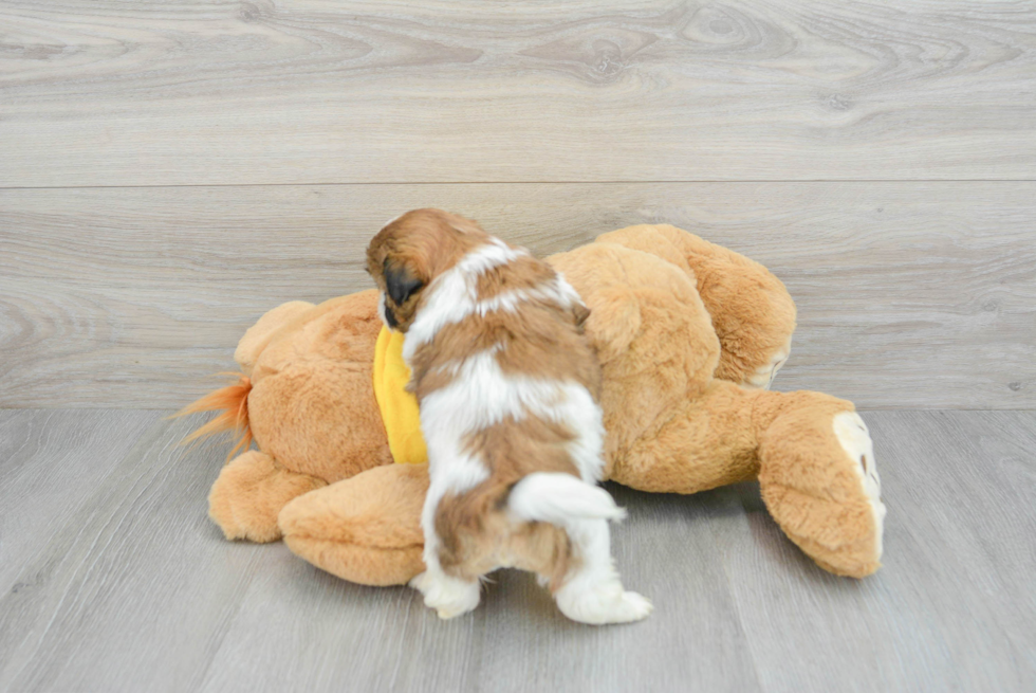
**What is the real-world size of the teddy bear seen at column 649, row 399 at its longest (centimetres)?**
47.3 cm

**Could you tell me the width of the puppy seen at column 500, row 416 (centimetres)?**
11.1 cm

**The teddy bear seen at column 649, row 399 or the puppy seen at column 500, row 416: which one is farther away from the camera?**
the teddy bear

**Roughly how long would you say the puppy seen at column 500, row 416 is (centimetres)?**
26.9 cm

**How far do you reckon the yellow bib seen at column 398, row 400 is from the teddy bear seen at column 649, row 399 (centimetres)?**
17.9 cm

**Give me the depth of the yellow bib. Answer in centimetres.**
69.7 cm

